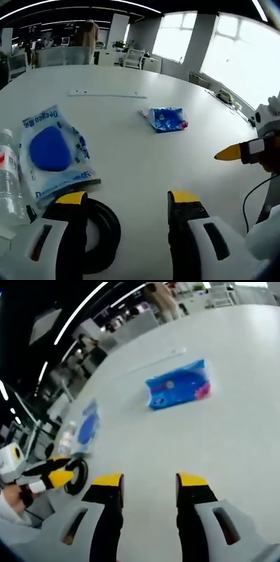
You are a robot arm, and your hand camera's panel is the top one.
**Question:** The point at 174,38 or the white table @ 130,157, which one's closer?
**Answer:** The white table @ 130,157

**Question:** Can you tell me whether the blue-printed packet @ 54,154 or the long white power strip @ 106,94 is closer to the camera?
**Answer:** The blue-printed packet

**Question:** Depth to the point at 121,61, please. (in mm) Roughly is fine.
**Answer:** 2767 mm

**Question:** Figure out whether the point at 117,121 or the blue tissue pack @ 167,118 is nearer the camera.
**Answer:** The point at 117,121

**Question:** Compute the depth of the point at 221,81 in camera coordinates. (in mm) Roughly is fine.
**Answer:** 1861 mm

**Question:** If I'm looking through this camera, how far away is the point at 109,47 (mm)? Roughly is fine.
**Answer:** 4219 mm

